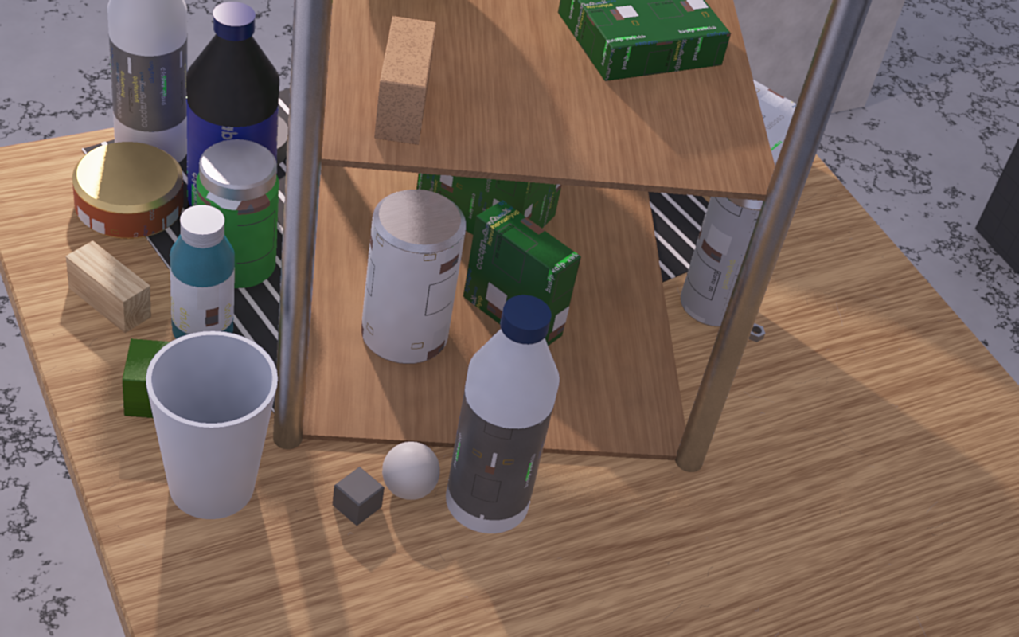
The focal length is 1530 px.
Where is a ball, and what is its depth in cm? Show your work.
Location: (411, 470)
Opposite edges: (382, 470), (439, 470)
Size in the image = 439 - 382 = 57 px
True size ≈ 3.9 cm
Depth = focal length × true size / size in the image = 1530 × 3.9 / 57 = 104.7 cm
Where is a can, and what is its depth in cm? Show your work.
Location: (127, 189)
Opposite edges: (73, 192), (182, 188)
Size in the image = √((182 - 73)² + (192 - 188)²) = 109 px
True size ≈ 8.3 cm
Depth = focal length × true size / size in the image = 1530 × 8.3 / 109 = 116.5 cm
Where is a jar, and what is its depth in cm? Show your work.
Location: (244, 204)
Opposite edges: (237, 139), (237, 287)
Size in the image = 287 - 139 = 148 px
True size ≈ 11.4 cm
Depth = focal length × true size / size in the image = 1530 × 11.4 / 148 = 117.9 cm
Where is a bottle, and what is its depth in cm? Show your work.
Location: (504, 421)
Opposite edges: (462, 405), (548, 422)
Size in the image = √((548 - 462)² + (422 - 405)²) = 88 px
True size ≈ 5.7 cm
Depth = focal length × true size / size in the image = 1530 × 5.7 / 88 = 99.1 cm
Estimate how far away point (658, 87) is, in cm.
99.9
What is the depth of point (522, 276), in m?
1.136
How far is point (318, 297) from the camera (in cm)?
117.8
